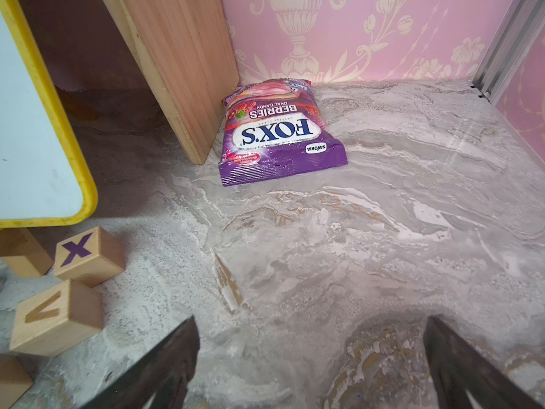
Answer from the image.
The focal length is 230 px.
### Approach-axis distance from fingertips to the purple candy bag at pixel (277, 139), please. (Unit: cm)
18.3 cm

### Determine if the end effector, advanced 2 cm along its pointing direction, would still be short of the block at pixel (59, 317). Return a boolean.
True

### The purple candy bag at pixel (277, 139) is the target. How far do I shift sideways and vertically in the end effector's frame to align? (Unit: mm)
34 mm to the left / 33 mm up

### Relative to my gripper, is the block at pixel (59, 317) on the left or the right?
Left

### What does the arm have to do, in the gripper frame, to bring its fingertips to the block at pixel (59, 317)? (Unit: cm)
15.6 cm to the left / 3.7 cm down / 3.4 cm forward

